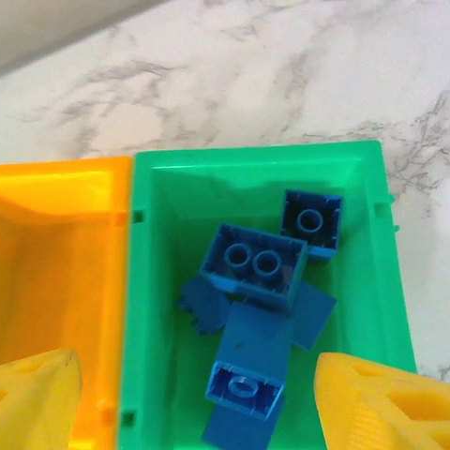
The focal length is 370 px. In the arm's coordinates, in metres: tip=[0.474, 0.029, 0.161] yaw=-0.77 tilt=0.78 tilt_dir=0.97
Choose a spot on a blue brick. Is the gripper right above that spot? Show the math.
Blue brick: at (257, 264)
Where the gripper would land: (226, 364)
Gap right in the image ≈ 0.016 m
Gap up in the image ≈ 0.047 m
Image right, in the arm's axes = (cos(yaw), sin(yaw)) = (cos(-0.77), sin(-0.77)) = (0.718, -0.696)
Image up, in the arm's axes = (-sin(yaw), cos(yaw)) = (0.696, 0.718)
Move = gap right · image right + gap up · image up = 0.016 · (0.718, -0.696) + 0.047 · (0.696, 0.718) = (0.044, 0.023) m
New position = tip + move = (0.474, 0.029) + (0.044, 0.023) = (0.518, 0.052) m
Length of the move = √(0.044² + 0.023²) = 0.050 m
Lined up (within 0.02 m)? 0.050 ≥ 0.02, so no
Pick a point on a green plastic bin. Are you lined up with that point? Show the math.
Green plastic bin: at (188, 191)
Where the gripper would land: (226, 364)
Gap right in the image ≈ -0.021 m
Gap up in the image ≈ 0.092 m
Image right, in the arm's axes = (cos(yaw), sin(yaw)) = (cos(-0.77), sin(-0.77)) = (0.718, -0.696)
Image up, in the arm's axes = (-sin(yaw), cos(yaw)) = (0.696, 0.718)
Move = gap right · image right + gap up · image up = -0.021 · (0.718, -0.696) + 0.092 · (0.696, 0.718) = (0.049, 0.081) m
New position = tip + move = (0.474, 0.029) + (0.049, 0.081) = (0.523, 0.110) m
Length of the move = √(0.049² + 0.081²) = 0.095 m
Lined up (within 0.02 m)? 0.095 ≥ 0.02, so no
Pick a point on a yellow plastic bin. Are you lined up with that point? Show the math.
Yellow plastic bin: at (15, 271)
Where the gripper would land: (226, 364)
Gap right in the image ≈ -0.155 m
Gap up in the image ≈ 0.060 m
Image right, in the arm's axes = (cos(yaw), sin(yaw)) = (cos(-0.77), sin(-0.77)) = (0.718, -0.696)
Image up, in the arm's axes = (-sin(yaw), cos(yaw)) = (0.696, 0.718)
Move = gap right · image right + gap up · image up = -0.155 · (0.718, -0.696) + 0.060 · (0.696, 0.718) = (-0.070, 0.151) m
New position = tip + move = (0.474, 0.029) + (-0.070, 0.151) = (0.404, 0.180) m
Length of the move = √((-0.070)² + 0.151²) = 0.166 m
Lined up (within 0.02 m)? 0.166 ≥ 0.02, so no
